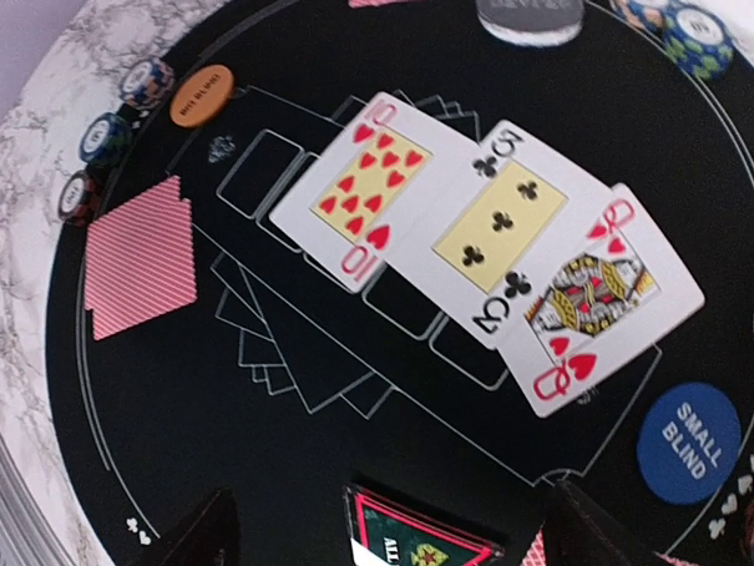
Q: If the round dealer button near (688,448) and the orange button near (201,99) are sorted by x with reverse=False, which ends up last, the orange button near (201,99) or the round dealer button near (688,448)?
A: the round dealer button
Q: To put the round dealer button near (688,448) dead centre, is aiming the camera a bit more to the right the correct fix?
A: yes
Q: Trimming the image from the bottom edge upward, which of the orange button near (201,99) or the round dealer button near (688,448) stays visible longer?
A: the orange button
